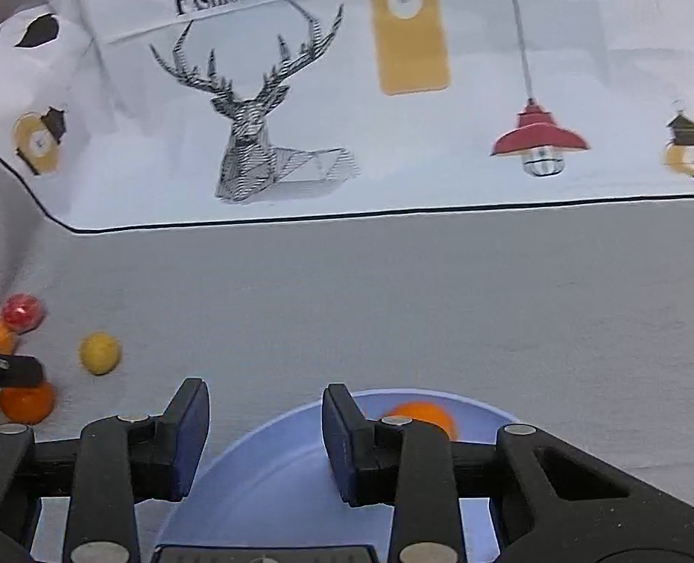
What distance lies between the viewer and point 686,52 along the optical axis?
0.399 m

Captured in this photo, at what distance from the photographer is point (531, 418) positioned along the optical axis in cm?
27.3

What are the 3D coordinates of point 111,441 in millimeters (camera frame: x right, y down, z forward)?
(-38, 27, 84)

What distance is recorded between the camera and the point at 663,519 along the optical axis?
2.45 inches

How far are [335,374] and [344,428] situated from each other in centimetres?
20.8

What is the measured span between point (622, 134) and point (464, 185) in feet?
0.487

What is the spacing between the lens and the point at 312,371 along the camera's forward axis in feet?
1.060

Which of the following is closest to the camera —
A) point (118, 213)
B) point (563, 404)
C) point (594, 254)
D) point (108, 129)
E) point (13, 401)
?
point (563, 404)

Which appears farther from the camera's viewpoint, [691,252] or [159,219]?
[159,219]

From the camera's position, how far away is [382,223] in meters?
0.409

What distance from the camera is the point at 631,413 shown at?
0.853ft

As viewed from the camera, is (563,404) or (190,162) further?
(190,162)

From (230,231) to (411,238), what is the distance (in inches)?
5.69

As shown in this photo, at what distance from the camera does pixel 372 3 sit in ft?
1.507

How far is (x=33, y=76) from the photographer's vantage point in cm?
45.6

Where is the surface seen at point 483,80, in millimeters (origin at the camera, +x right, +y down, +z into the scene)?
(121, -169, 447)

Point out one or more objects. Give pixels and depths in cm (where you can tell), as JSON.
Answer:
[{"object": "blue plate", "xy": [257, 486], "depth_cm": 26.1}, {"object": "orange fruit", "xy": [419, 415]}]

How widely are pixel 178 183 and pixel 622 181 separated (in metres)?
0.384
